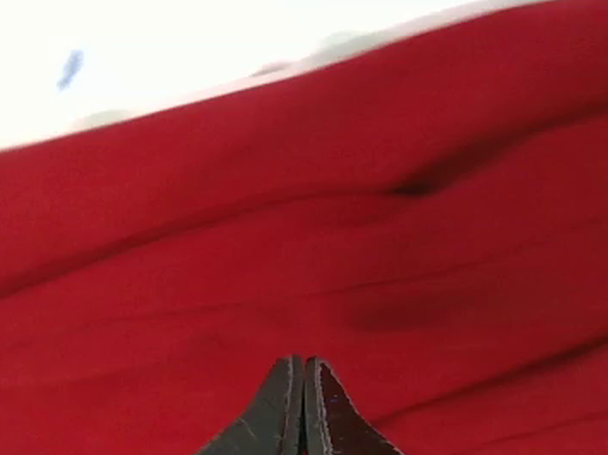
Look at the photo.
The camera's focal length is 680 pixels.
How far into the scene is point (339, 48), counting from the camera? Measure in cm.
16.3 cm
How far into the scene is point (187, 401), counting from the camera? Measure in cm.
20.6 cm
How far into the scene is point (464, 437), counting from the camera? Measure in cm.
19.0 cm
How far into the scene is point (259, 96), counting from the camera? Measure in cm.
16.6 cm
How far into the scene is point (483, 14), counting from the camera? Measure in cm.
15.2 cm
